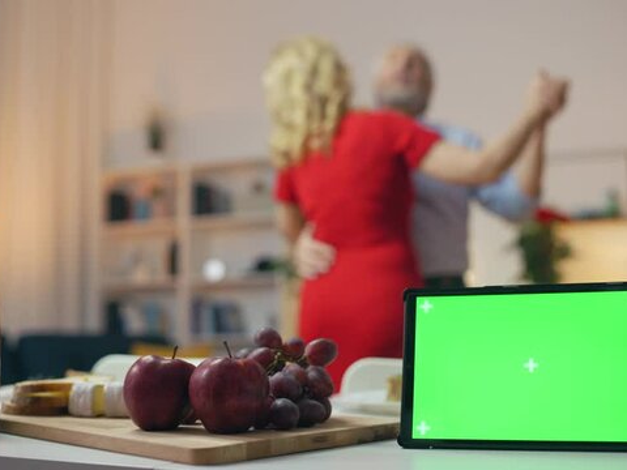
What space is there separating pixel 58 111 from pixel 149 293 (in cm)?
138

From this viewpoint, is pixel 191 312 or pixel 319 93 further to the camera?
pixel 191 312

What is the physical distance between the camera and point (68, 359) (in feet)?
14.4

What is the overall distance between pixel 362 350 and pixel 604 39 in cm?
365

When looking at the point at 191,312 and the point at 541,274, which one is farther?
the point at 191,312

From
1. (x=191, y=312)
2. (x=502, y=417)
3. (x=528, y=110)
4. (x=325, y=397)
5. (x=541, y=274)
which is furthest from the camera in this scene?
(x=191, y=312)

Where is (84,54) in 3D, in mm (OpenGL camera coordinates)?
(-1541, 1216, -6272)

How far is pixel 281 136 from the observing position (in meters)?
2.43

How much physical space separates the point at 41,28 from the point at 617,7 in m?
3.48

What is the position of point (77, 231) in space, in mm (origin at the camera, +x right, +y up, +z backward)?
(-1525, 21, -6033)

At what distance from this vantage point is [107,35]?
672 centimetres

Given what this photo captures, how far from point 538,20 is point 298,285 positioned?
210 centimetres

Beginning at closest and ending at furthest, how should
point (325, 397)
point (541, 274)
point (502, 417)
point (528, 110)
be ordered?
point (502, 417) → point (325, 397) → point (528, 110) → point (541, 274)

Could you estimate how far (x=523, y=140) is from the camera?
7.10ft

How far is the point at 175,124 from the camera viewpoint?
21.4 feet

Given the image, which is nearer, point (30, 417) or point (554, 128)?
point (30, 417)

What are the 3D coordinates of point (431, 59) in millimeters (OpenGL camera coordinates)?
(727, 1081, -5726)

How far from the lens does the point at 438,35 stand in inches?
226

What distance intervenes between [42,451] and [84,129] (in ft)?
18.3

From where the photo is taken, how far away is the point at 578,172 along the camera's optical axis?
5.20 meters

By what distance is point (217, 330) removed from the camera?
598 cm

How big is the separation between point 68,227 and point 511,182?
3868mm

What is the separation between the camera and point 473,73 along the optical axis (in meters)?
5.58
